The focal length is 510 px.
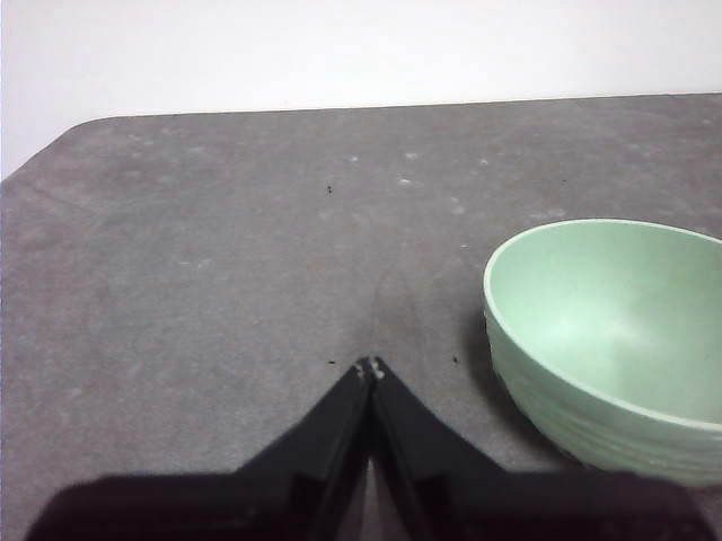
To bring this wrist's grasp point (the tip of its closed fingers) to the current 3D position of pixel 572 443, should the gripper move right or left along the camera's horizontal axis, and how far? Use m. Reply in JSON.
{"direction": "right", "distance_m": 0.086}

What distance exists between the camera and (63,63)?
2.268ft

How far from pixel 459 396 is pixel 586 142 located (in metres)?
0.451

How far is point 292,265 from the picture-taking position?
1.330ft

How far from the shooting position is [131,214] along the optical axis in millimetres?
482

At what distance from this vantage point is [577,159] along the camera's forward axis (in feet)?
1.886

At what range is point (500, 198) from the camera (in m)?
0.499

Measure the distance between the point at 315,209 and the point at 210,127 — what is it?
1.007 ft

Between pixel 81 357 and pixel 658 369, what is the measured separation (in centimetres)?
34.2

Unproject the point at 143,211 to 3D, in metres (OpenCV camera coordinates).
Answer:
(-0.214, -0.057, 0.489)

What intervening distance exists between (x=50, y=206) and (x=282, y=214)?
22.9cm

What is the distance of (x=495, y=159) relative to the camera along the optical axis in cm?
58.4

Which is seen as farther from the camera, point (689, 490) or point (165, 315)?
point (165, 315)

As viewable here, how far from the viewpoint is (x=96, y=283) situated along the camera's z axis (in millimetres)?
388

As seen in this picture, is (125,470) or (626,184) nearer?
(125,470)

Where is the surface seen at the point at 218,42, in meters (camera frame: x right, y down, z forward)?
(-0.205, -0.311, 0.698)

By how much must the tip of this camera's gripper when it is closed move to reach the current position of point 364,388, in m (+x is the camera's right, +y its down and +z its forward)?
(-0.001, -0.002, -0.022)

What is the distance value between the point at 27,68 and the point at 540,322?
2.442 feet

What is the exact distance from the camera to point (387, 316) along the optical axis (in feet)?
1.147

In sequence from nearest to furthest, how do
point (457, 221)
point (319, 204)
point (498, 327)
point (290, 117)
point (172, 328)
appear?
point (498, 327), point (172, 328), point (457, 221), point (319, 204), point (290, 117)

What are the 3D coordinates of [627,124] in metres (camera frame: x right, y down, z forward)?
(0.336, -0.192, 0.672)

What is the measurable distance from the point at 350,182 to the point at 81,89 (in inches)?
17.46

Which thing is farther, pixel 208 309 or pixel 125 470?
pixel 208 309

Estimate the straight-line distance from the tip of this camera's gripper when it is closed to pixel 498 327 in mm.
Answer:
107

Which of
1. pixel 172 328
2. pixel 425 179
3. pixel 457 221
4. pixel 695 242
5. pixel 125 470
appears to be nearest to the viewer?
pixel 125 470

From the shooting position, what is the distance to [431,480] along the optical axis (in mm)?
65

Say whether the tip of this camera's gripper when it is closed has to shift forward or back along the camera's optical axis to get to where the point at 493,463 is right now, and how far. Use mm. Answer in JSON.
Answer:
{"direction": "back", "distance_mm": 51}
